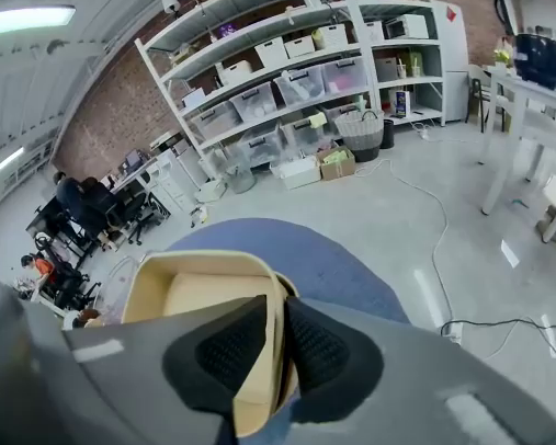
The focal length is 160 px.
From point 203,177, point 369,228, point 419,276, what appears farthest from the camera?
point 203,177

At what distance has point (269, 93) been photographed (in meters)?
1.30

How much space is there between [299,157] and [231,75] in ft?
3.41

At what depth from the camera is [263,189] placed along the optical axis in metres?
1.64

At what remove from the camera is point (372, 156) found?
1319 mm

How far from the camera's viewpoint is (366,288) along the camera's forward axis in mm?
140

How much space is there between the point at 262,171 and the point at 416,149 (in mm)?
1655

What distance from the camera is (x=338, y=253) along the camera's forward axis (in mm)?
176

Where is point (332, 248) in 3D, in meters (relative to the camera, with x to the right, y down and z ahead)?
(0.063, 0.030, 0.184)

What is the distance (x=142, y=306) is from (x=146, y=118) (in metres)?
3.00

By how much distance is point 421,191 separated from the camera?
3.074ft

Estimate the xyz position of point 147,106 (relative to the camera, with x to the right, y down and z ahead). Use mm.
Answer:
(-1904, -1675, 1719)

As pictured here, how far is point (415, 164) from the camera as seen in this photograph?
1116 millimetres

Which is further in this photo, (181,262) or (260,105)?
(260,105)

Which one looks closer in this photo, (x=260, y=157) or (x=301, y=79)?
(x=301, y=79)

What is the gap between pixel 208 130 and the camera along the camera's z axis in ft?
5.07

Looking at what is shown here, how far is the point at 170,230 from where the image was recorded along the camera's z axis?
69.91 inches

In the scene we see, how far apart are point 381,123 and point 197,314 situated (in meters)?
1.61

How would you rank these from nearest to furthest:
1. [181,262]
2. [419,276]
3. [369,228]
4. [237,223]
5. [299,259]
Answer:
1. [181,262]
2. [299,259]
3. [237,223]
4. [419,276]
5. [369,228]

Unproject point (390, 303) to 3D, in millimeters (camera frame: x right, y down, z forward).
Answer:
(101, 72, 124)

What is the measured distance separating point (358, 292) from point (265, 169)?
1927 millimetres

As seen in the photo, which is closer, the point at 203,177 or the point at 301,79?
the point at 301,79

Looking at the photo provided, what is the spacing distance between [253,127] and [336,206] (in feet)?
4.59
